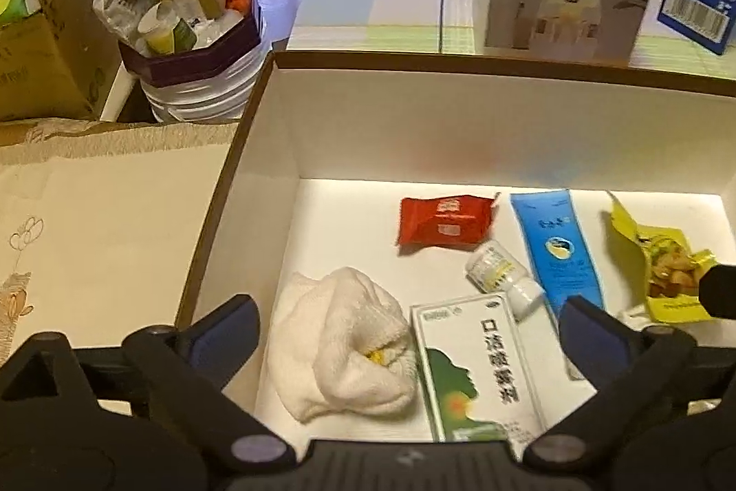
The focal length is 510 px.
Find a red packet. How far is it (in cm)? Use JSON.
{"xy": [459, 220], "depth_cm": 31.9}
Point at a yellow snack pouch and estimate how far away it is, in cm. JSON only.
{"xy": [673, 270], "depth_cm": 27.5}
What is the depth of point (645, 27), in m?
0.516
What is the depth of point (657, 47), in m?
0.493
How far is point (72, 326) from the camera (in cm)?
56.3
